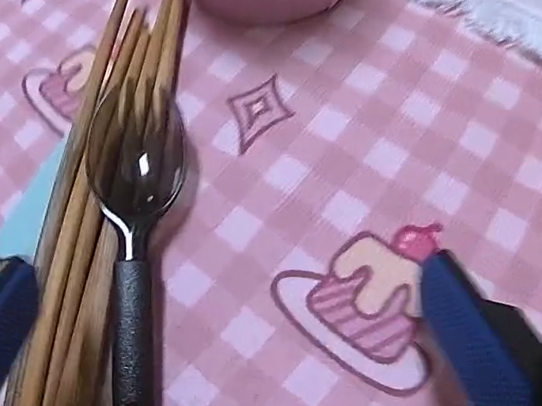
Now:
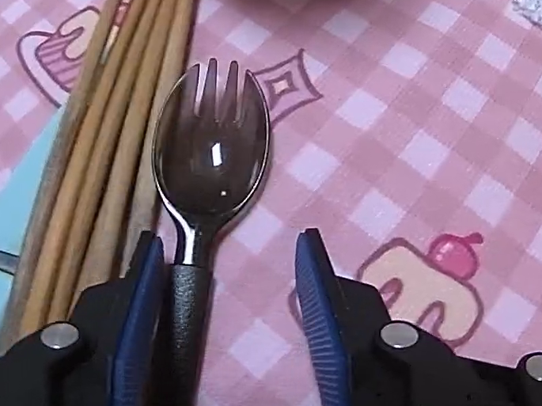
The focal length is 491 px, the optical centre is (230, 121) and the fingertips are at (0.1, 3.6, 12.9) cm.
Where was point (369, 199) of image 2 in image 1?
[337, 199]
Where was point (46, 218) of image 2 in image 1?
[55, 229]
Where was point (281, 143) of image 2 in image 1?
[258, 155]
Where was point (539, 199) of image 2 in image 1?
[492, 190]
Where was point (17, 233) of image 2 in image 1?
[30, 245]
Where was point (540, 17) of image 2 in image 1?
[489, 30]
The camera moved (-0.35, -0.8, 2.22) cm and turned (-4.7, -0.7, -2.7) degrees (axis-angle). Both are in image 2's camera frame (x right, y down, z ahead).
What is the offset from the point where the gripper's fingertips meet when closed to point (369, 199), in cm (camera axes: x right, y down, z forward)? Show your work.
In image 1: (337, 199)
Lens distortion: small
With the camera's turn undone = (337, 199) rotated by (4.7, 0.7, 2.7) degrees = (339, 163)
Parallax in y = 163 - 199 = -36 px
Pixels from centre = 163 - 121 = 42 px
Depth = (focal length · move down - pixels from centre · move ahead) / parallax = (491 · (-0.8) - 42 · 2.22) / (-36) = (-392.8 - 93.24) / (-36) = -486.04 / (-36) = 13.5 cm
Right of the camera ≈ 4.0 cm
Down from the camera ≈ 2.3 cm
Offset = (right, down, depth) - fingertips = (4.0, 2.3, 13.5) - (0.1, 3.6, 12.9) = (3.9, -1.3, 0.6) cm
Between the fingers? maybe
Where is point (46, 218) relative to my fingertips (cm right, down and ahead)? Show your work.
In image 1: (55, 229)
Lens distortion: noticeable, but triangulation still works here
With the camera's turn undone = (55, 229) rotated by (4.7, 0.7, 2.7) degrees = (60, 179)
Parallax in y = 179 - 218 = -39 px
Pixels from centre = 179 - 121 = 58 px
Depth = (focal length · move down - pixels from centre · move ahead) / parallax = (491 · (-0.8) - 58 · 2.22) / (-39) = (-392.8 - 128.76) / (-39) = -521.56 / (-39) = 13.4 cm
Right of the camera ≈ -5.4 cm
Down from the camera ≈ 2.8 cm
Offset = (right, down, depth) - fingertips = (-5.4, 2.8, 13.4) - (0.1, 3.6, 12.9) = (-5.5, -0.8, 0.5) cm
Between the fingers? no
